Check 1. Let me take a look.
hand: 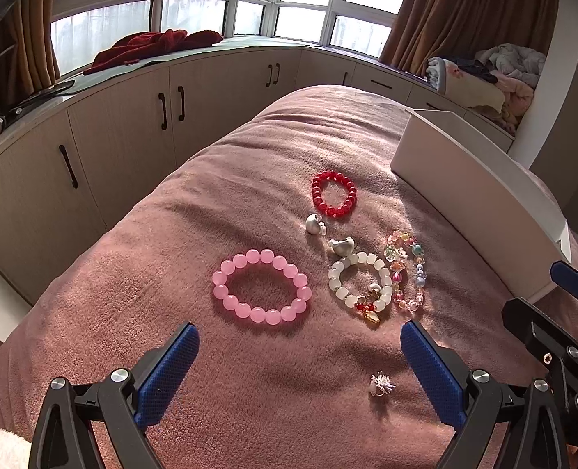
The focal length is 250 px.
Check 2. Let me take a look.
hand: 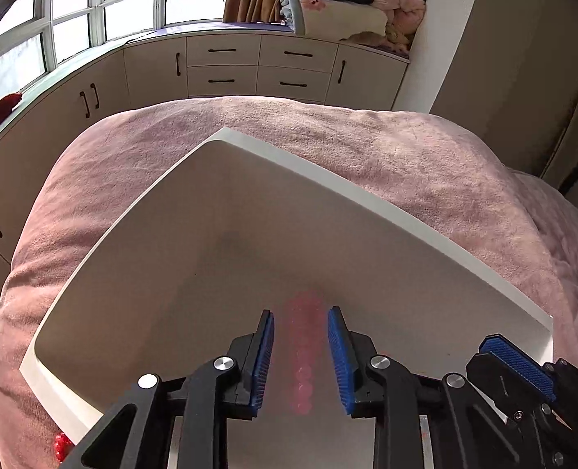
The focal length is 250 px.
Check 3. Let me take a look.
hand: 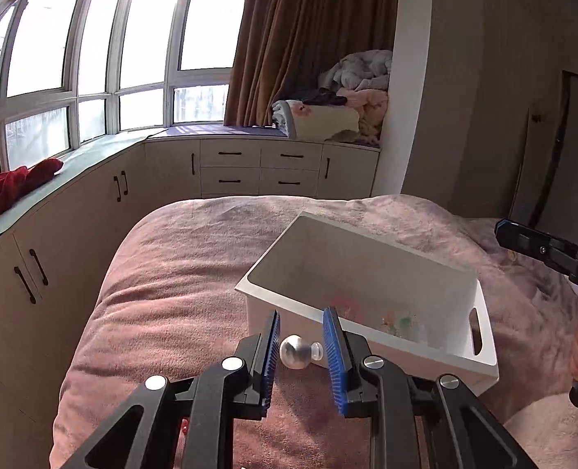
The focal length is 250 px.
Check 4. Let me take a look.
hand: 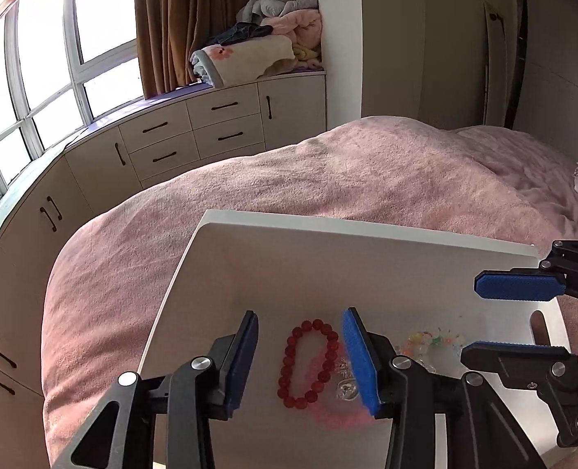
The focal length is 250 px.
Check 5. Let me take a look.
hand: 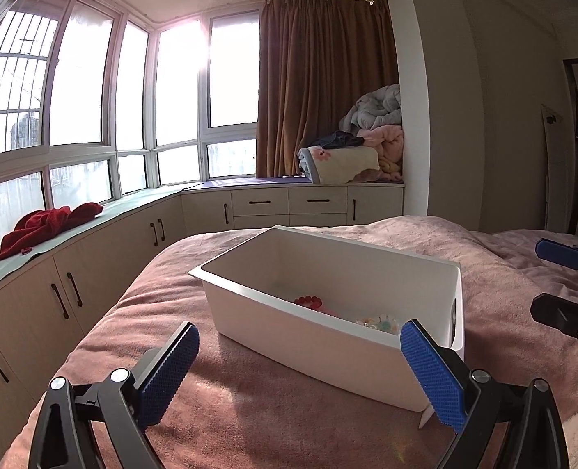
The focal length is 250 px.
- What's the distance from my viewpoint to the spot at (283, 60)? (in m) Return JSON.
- {"estimate_m": 1.667}
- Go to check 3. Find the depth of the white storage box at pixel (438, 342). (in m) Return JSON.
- {"estimate_m": 0.302}
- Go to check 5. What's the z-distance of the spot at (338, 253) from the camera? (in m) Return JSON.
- {"estimate_m": 0.354}
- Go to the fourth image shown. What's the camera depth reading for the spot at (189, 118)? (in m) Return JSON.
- {"estimate_m": 1.077}
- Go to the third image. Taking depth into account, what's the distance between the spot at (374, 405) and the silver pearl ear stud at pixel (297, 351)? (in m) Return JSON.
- {"estimate_m": 0.058}
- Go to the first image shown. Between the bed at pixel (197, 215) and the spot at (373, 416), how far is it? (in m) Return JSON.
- {"estimate_m": 0.244}
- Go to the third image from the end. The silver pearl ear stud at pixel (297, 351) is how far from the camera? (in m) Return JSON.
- {"estimate_m": 0.115}
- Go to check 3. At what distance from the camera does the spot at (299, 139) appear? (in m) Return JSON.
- {"estimate_m": 1.367}
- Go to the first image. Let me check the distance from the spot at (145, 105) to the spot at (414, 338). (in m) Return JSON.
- {"estimate_m": 0.820}
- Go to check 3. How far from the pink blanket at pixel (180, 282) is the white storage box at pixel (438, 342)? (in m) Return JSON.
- {"estimate_m": 0.403}
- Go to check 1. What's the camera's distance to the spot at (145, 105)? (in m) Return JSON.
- {"estimate_m": 0.592}
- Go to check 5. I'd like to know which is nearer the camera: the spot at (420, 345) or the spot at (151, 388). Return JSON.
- {"estimate": "spot at (151, 388)"}
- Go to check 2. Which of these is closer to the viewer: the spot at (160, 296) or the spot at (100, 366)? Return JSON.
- {"estimate": "spot at (100, 366)"}
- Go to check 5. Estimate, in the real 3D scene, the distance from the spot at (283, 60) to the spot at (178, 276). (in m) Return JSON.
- {"estimate_m": 1.923}
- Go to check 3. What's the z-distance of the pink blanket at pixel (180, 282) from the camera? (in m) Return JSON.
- {"estimate_m": 0.358}
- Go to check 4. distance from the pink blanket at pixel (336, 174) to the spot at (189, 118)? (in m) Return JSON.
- {"estimate_m": 1.034}
